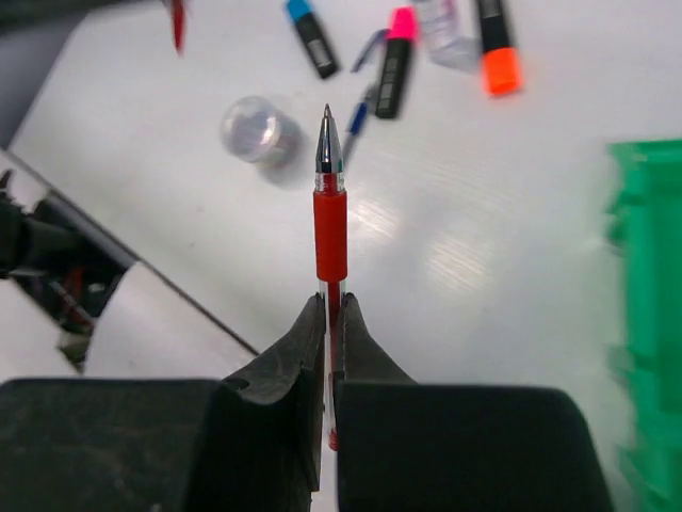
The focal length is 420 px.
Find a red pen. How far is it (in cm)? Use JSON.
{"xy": [330, 200], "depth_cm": 12.6}
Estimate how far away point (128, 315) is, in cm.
45.4
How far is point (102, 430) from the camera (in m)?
0.031
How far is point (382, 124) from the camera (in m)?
0.387
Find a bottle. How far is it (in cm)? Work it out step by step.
Location: (439, 16)
Edge pixels: (422, 35), (459, 25)
Size in pixels = √((459 - 422)² + (35 - 25)²) = 38 px
Actual size ≈ 3.1 cm
Depth = focal length · actual size / size in pixels = 420 · 3.1 / 38 = 34.3 cm
